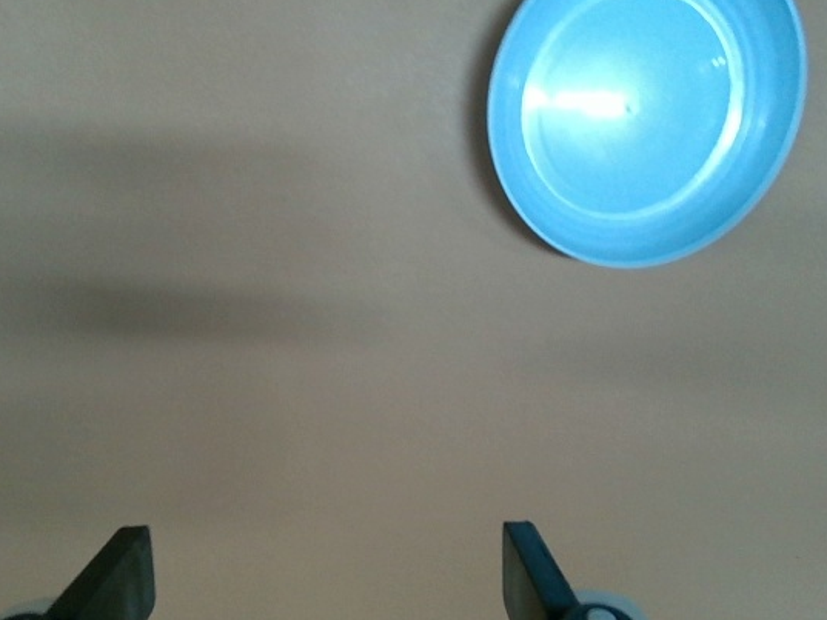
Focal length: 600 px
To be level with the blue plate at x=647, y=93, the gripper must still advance 229 millimeters.
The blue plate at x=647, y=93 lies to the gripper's right.
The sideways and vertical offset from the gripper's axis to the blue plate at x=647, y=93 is 189 millimeters to the right and 174 millimeters up.
